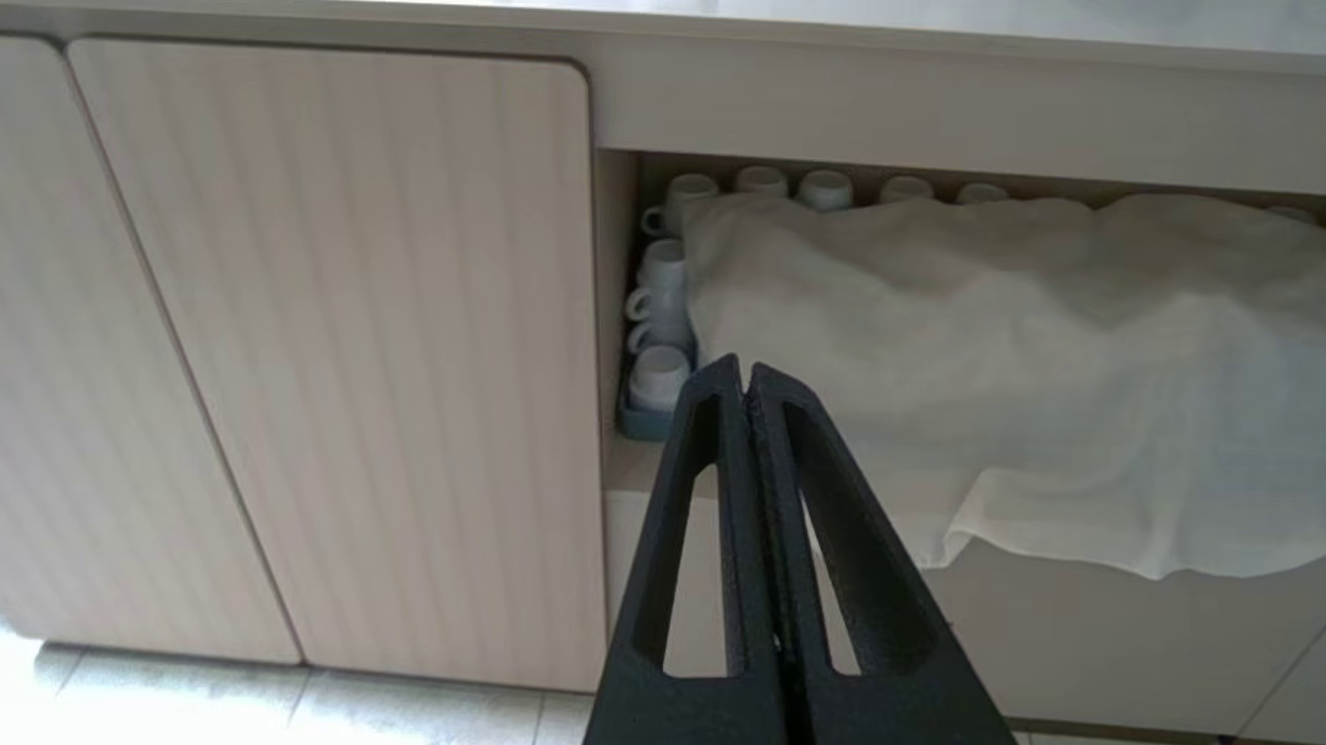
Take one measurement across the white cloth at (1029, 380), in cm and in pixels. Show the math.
Real span: about 38.3 cm
Edges: (1029, 556), (1030, 199)
Span in the image = sqrt((1030 - 1029)^2 + (556 - 199)^2) = 357 px
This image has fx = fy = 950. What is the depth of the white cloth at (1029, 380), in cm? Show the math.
Depth = focal length * real span / span in the image = 950 * 38.3 / 357 = 101.9 cm
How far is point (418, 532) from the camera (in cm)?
103.9
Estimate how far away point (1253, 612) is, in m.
1.03
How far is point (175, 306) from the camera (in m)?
0.86
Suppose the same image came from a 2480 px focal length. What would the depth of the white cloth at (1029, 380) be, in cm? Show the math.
Depth = focal length * real span / span in the image = 2480 * 38.3 / 357 = 266.1 cm
